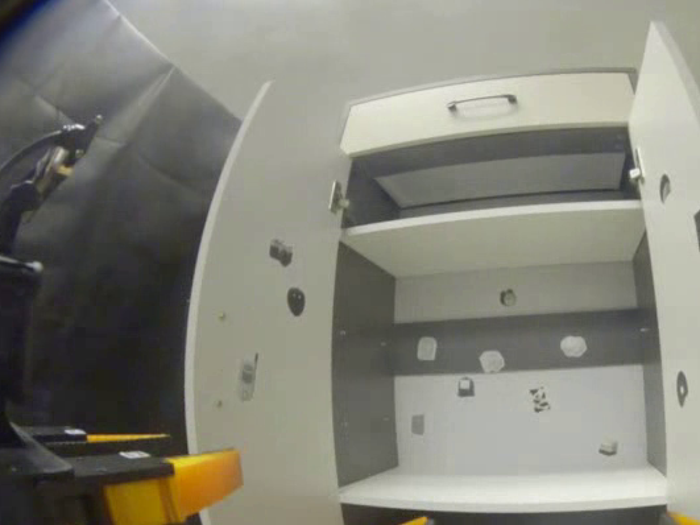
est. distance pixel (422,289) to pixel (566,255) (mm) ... 315
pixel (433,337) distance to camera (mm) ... 852
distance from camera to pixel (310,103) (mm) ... 629
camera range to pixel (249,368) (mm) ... 457
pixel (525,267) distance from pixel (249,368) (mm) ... 597
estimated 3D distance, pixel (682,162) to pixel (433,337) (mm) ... 639
